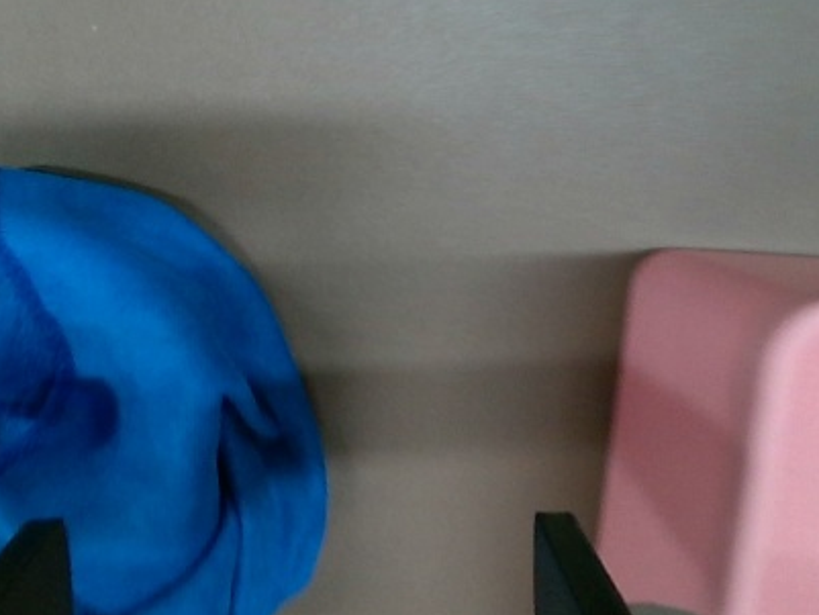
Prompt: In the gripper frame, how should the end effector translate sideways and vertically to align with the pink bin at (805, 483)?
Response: right: 164 millimetres and down: 33 millimetres

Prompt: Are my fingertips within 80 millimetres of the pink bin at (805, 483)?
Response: no

